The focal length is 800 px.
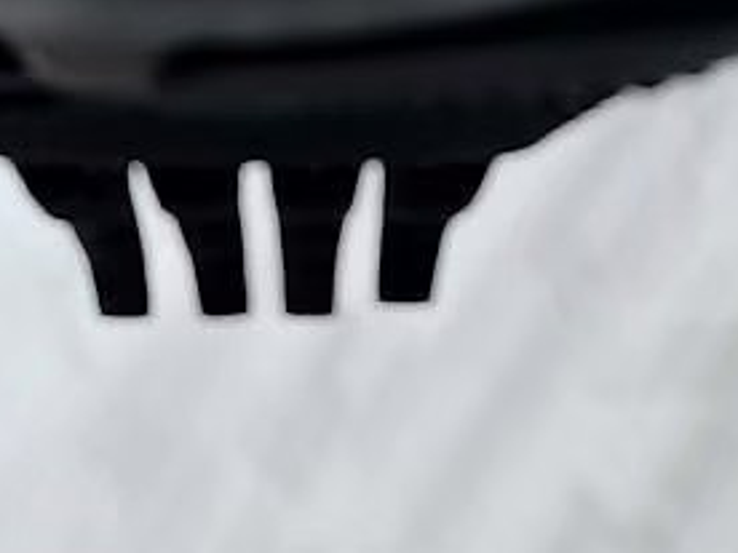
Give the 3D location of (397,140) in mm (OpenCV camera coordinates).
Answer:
(3, -14, 83)

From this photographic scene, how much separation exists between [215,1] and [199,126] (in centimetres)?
2.2

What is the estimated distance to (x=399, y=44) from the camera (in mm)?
64

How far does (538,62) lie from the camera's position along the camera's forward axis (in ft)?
0.232

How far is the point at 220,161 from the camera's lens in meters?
0.093

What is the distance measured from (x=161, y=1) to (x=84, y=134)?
0.103 feet

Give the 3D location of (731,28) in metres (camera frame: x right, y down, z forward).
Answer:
(0.030, -0.021, 0.072)

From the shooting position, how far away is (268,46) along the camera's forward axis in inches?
2.46

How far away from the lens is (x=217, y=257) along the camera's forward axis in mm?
133

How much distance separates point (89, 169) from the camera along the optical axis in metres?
0.104

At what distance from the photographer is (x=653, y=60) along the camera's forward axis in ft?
0.245

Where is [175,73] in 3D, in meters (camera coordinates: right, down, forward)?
(-0.016, -0.017, 0.067)

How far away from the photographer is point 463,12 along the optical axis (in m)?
0.062

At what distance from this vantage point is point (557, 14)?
65 millimetres
